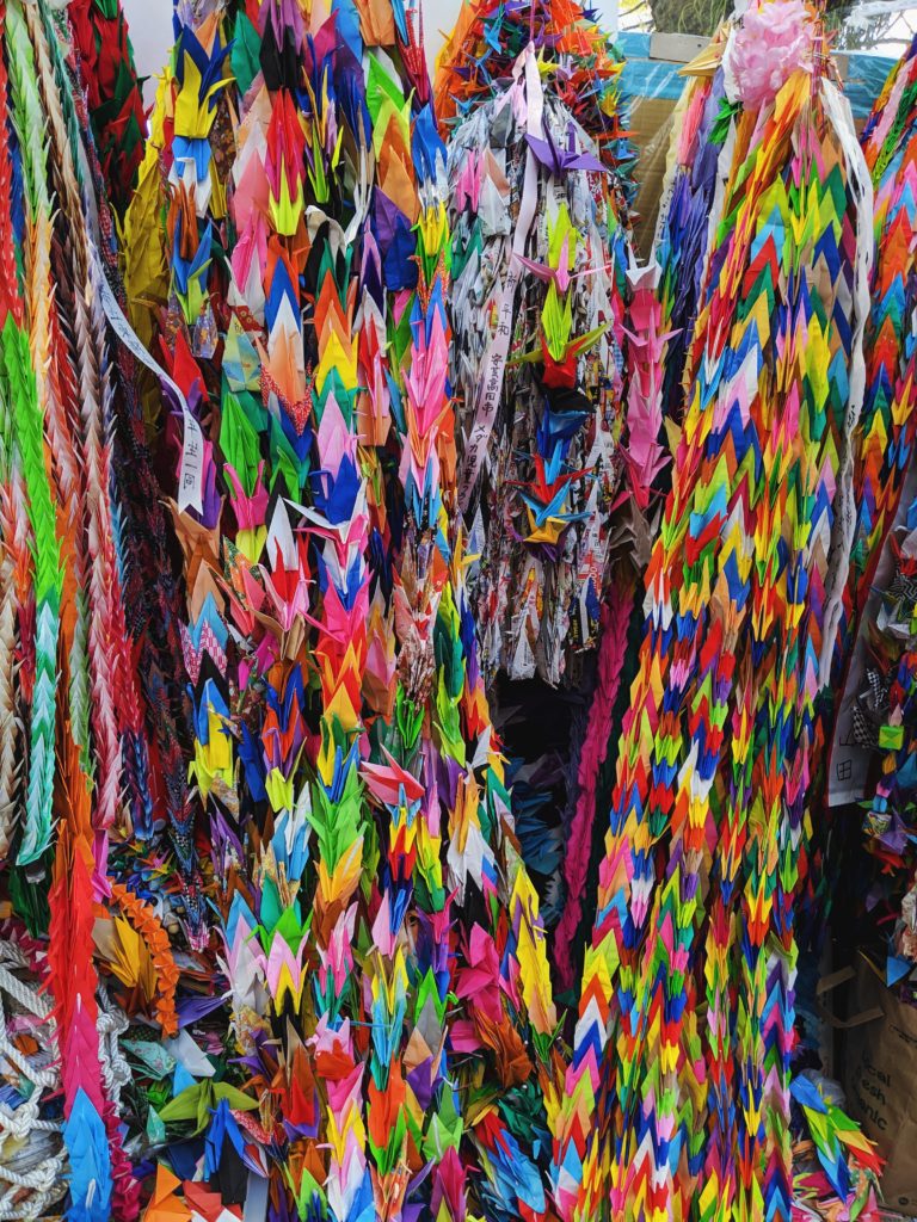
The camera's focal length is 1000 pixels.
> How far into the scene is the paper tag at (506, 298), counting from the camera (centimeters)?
The camera is 115 centimeters from the paper tag at (506, 298).
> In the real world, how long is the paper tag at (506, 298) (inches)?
Around 21 inches, longest side.
